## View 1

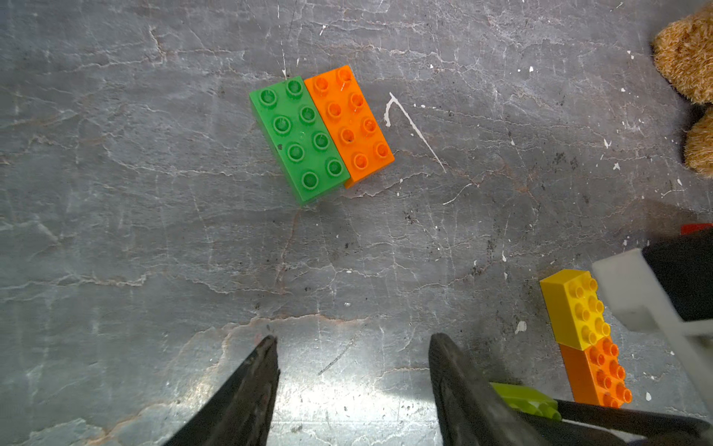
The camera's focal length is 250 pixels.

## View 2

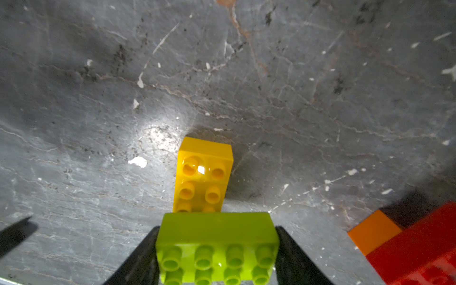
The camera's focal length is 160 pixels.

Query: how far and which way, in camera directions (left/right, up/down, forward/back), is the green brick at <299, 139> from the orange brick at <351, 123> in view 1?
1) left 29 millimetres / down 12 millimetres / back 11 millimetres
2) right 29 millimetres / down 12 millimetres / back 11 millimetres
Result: 1)
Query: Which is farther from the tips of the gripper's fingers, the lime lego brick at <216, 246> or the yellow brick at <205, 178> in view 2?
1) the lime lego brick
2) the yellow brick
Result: 2)
